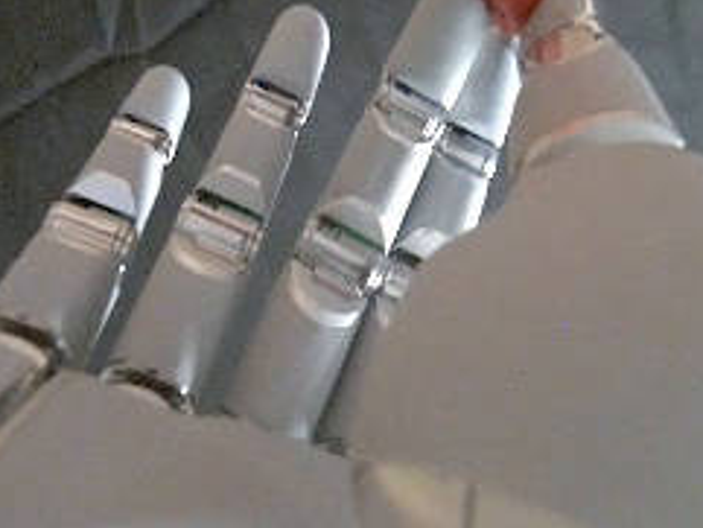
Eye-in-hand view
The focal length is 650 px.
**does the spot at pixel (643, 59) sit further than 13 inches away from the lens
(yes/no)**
Yes

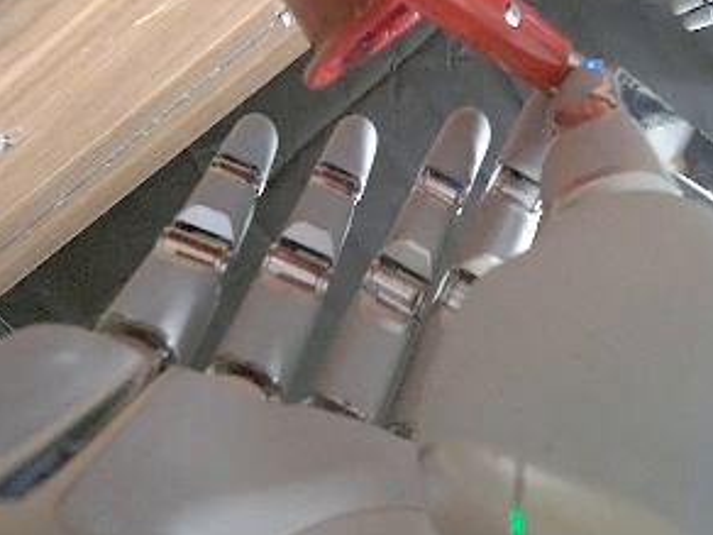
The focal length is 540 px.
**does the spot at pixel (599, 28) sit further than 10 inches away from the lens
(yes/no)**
Yes

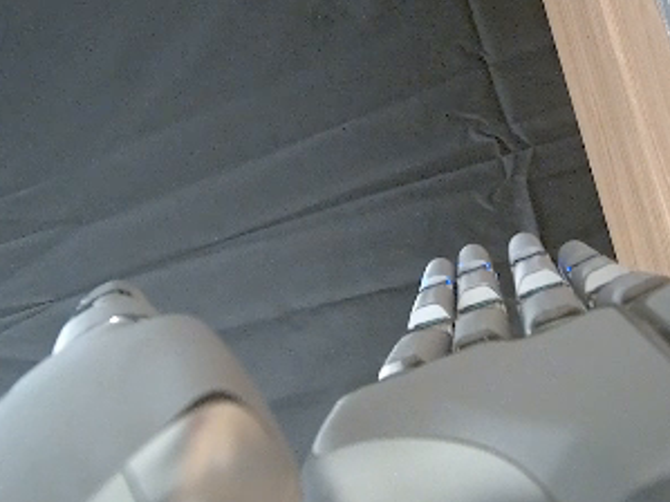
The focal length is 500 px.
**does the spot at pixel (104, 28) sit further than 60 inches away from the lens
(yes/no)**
No

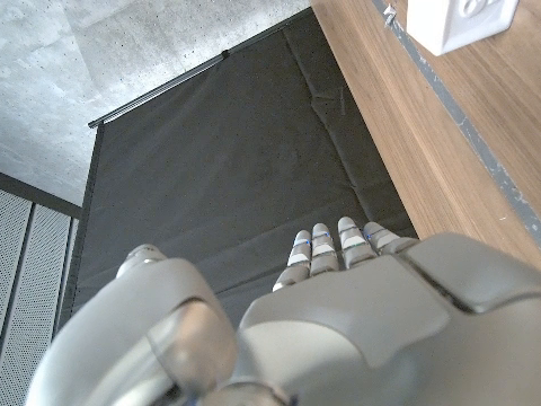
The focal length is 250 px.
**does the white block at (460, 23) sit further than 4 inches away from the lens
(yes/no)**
Yes

